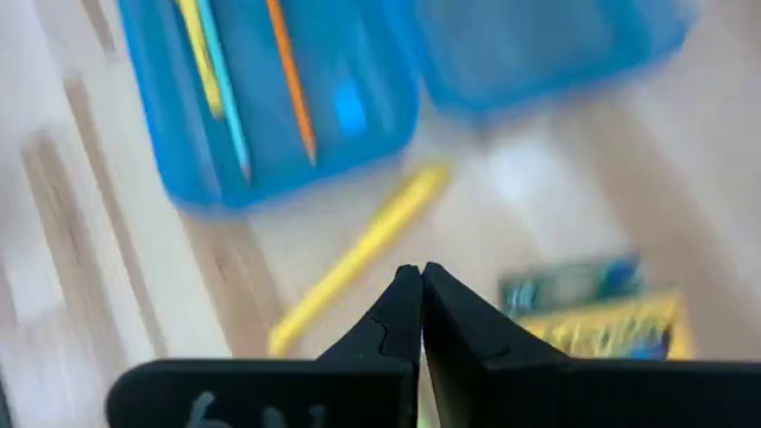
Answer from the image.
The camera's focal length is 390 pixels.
do i go right to grab the crayon box @ x=590, y=312? Yes or no? Yes
I want to know how far the crayon box @ x=590, y=312 is from the camera. (in cm) It's roughly 16.6 cm from the lens.
Tell me whether the crayon box @ x=590, y=312 is above or below the gripper axis in the wrist view, and how far. (in cm) Offset is 4.1 cm down.
